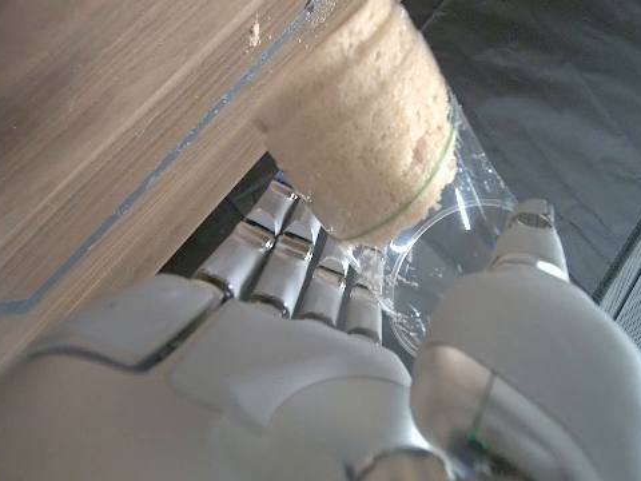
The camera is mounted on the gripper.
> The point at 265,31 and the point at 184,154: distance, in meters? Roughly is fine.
My estimate is 0.15 meters.
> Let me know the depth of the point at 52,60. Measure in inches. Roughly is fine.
I'd estimate 7 inches.
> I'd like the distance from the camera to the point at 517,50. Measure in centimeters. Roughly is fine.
70 centimeters.
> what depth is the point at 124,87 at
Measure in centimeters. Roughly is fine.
23 centimeters or so.
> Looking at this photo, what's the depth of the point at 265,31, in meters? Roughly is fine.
Looks like 0.33 meters.
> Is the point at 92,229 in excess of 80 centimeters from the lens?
no
